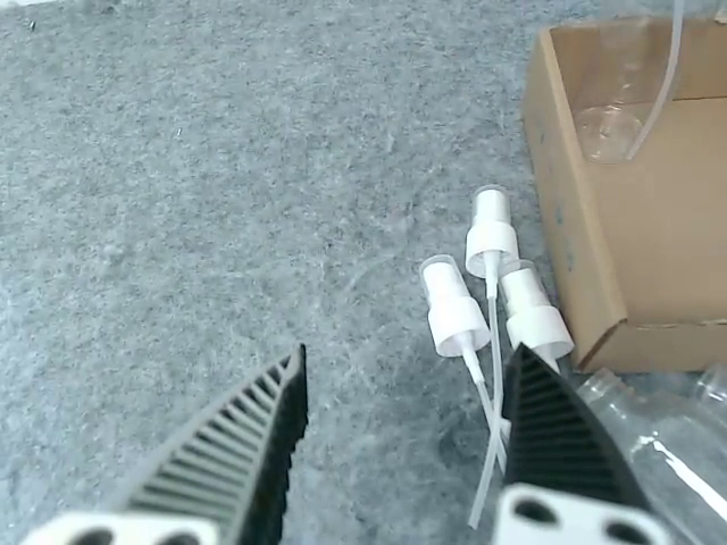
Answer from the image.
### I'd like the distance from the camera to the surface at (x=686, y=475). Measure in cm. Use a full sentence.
The estimated depth of the surface at (x=686, y=475) from the camera is 18.2cm.

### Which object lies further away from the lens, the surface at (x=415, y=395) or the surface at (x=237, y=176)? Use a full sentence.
Of the surface at (x=415, y=395) and the surface at (x=237, y=176), the one with the larger depth is the surface at (x=237, y=176).

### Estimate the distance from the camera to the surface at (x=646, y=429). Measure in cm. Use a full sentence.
The camera sees the surface at (x=646, y=429) at a depth of 19.1cm.

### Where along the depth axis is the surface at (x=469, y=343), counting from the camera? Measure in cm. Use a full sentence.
The camera sees the surface at (x=469, y=343) at a depth of 21.0cm.

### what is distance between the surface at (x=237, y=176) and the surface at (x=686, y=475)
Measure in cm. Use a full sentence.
The distance from the surface at (x=237, y=176) to the surface at (x=686, y=475) is 24.8cm.

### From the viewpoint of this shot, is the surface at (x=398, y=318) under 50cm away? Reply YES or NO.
YES

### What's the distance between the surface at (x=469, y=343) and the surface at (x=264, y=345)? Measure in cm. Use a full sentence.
The estimated distance from the surface at (x=264, y=345) to the surface at (x=469, y=343) is 9.3cm.

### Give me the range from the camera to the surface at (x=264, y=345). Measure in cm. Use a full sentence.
From the viewpoint of this photo, the surface at (x=264, y=345) is 23.5cm away.

